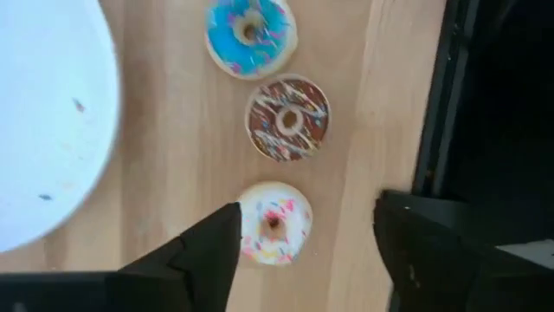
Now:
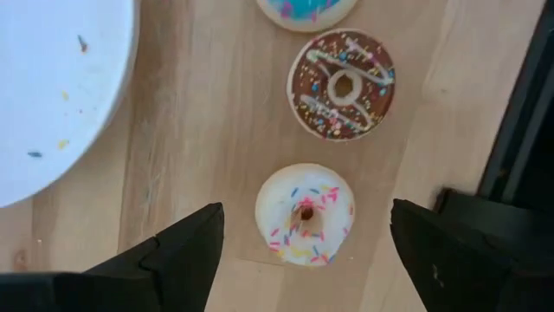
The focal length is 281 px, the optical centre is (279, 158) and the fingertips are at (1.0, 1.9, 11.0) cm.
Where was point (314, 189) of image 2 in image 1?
[274, 202]
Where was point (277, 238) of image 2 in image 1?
[250, 245]
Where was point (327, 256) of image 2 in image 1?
[291, 255]
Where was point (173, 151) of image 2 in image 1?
[160, 182]
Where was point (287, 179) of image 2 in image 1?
[254, 196]
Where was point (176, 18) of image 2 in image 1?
[152, 76]
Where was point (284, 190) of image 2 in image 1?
[252, 205]
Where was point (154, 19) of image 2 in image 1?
[135, 80]
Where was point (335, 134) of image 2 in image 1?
[285, 158]
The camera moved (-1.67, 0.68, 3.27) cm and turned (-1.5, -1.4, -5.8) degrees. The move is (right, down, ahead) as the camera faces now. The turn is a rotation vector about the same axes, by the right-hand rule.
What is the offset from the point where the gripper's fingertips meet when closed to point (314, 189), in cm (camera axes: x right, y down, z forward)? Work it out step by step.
Same point in image 1: (274, 202)
Lens distortion: small
Without the rotation = (274, 202) rotated by (1.5, 1.4, 5.8) degrees = (277, 194)
Parallax in x = 277 − 314 = -37 px
Pixels from centre = 277 − 279 = -2 px
Depth = (focal length × move right − pixels from centre × move ahead) / parallax = (281 × (-1.67) − (-2) × 3.27) / (-37) = (-469.27 − (-6.54)) / (-37) = -462.73 / (-37) = 12.5 cm
Right of the camera = (x − centre x) × depth / focal length = (314 − 279) × 12.5 / 281 = 1.6 cm
Down from the camera = (y − centre y) × depth / focal length = (189 − 158) × 12.5 / 281 = 1.4 cm
Offset = (right, down, depth) − fingertips = (1.6, 1.4, 12.5) − (1.0, 1.9, 11.0) = (0.6, -0.5, 1.5) cm
If I closed now, would that point be between the fingertips? no
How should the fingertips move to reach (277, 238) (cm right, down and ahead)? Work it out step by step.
Same point in image 1: (250, 245)
Lens distortion: small
Without the rotation = (250, 245) rotated by (1.5, 1.4, 5.8) degrees = (249, 234)
Parallax in x = 249 − 277 = -28 px
Pixels from centre = 249 − 279 = -30 px
Depth = (focal length × move right − pixels from centre × move ahead) / parallax = (281 × (-1.67) − (-30) × 3.27) / (-28) = (-469.27 − (-98.1)) / (-28) = -371.17 / (-28) = 13.3 cm
Right of the camera = (x − centre x) × depth / focal length = (277 − 279) × 13.3 / 281 = -0.1 cm
Down from the camera = (y − centre y) × depth / focal length = (238 − 158) × 13.3 / 281 = 3.8 cm
Offset = (right, down, depth) − fingertips = (-0.1, 3.8, 13.3) − (1.0, 1.9, 11.0) = (-1.1, 1.9, 2.3) cm
If I closed now, would that point be between the fingertips? no
